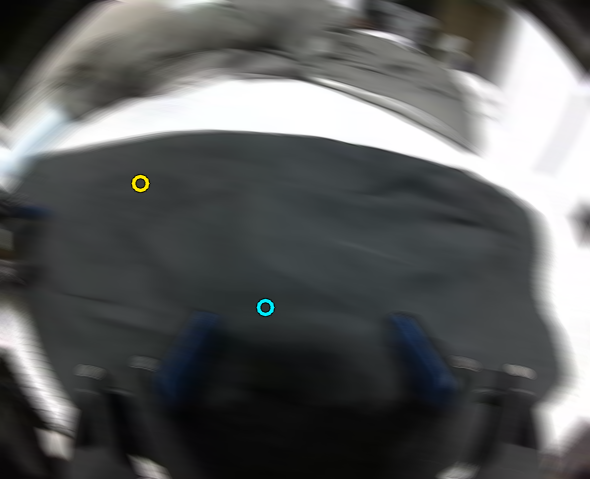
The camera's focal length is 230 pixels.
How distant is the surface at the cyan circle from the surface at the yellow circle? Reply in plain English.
I get 168 mm.
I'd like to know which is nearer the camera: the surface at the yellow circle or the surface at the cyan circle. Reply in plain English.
The nearer one is the surface at the cyan circle.
